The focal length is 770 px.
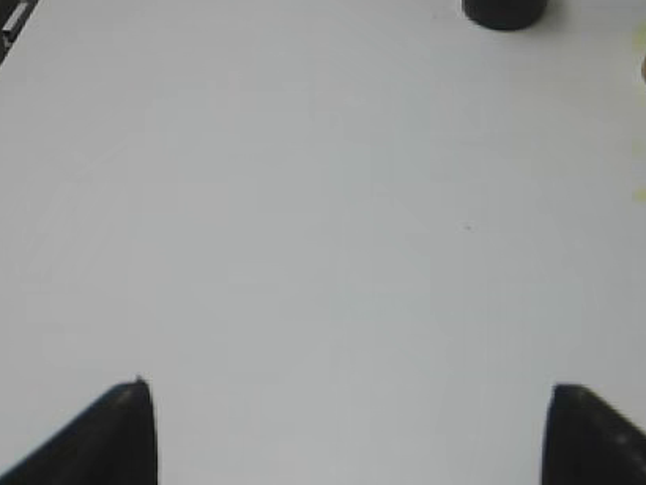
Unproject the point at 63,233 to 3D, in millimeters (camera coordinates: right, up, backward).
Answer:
(-140, 5, -421)

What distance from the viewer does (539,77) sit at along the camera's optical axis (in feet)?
1.609

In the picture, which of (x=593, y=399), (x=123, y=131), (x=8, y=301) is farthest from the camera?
(x=123, y=131)

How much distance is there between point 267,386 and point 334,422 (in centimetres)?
3.6

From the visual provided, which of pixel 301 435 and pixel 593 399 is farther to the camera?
pixel 301 435

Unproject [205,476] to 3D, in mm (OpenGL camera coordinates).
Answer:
(-50, -100, -335)

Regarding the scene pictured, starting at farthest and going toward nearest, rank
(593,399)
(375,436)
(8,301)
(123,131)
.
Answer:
(123,131) > (8,301) > (375,436) > (593,399)

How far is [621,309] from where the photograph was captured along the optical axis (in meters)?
0.380

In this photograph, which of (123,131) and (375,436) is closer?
(375,436)

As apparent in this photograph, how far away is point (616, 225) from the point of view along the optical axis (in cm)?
41.3

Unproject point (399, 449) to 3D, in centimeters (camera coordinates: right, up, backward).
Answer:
(3.3, -9.0, -33.9)

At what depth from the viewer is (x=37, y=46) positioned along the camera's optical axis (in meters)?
0.525

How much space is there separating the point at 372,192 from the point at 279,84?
11.0 cm

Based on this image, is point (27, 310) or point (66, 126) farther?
point (66, 126)

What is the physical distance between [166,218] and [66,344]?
8.7cm

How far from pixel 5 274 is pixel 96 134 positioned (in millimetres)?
107

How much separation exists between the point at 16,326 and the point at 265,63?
23.0 centimetres

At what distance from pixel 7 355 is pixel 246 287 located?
0.118 metres

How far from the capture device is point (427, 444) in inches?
13.38

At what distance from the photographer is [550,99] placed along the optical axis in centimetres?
47.8

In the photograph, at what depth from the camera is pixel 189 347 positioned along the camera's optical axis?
0.374m

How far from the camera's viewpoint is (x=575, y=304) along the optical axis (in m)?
0.383

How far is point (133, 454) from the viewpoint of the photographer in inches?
4.25
